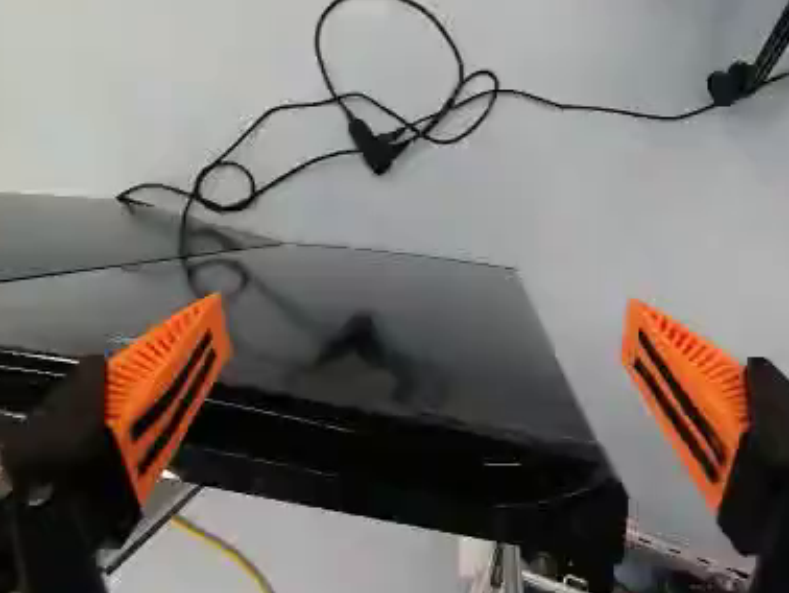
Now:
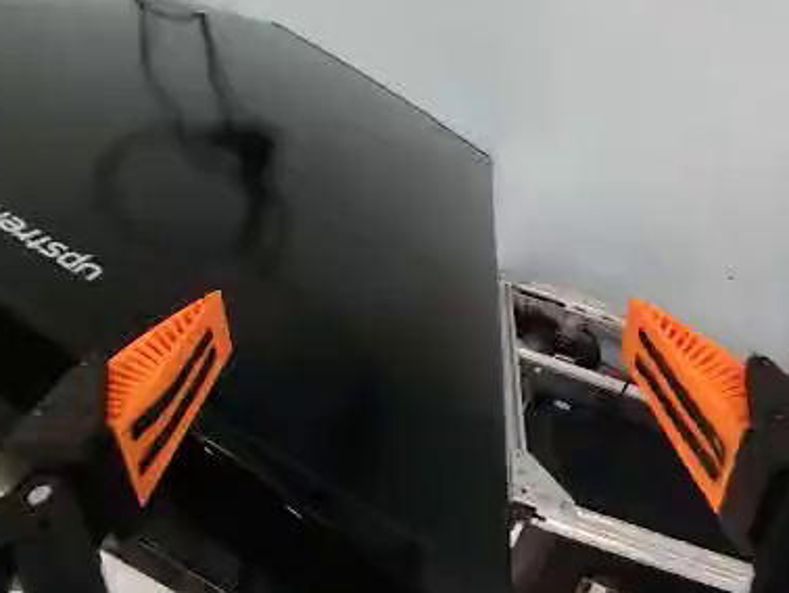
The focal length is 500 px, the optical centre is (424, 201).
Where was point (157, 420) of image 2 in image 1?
on the gripper
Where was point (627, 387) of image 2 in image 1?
out of view
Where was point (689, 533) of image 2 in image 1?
out of view
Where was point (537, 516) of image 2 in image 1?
out of view
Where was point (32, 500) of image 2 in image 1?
on the gripper
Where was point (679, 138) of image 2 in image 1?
hidden
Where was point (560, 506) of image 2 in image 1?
out of view
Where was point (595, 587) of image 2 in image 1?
out of view
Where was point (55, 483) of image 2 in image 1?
on the gripper
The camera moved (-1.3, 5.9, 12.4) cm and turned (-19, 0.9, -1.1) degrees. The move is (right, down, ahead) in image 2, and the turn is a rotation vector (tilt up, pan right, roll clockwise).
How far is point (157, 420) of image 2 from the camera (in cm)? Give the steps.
Same point in image 1: it moves with the camera, so can't triangulate
Estimated depth ≈ 13.4 cm
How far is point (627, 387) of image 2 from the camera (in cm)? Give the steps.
Same point in image 1: out of view, so can't triangulate
Estimated depth ≈ 66.0 cm
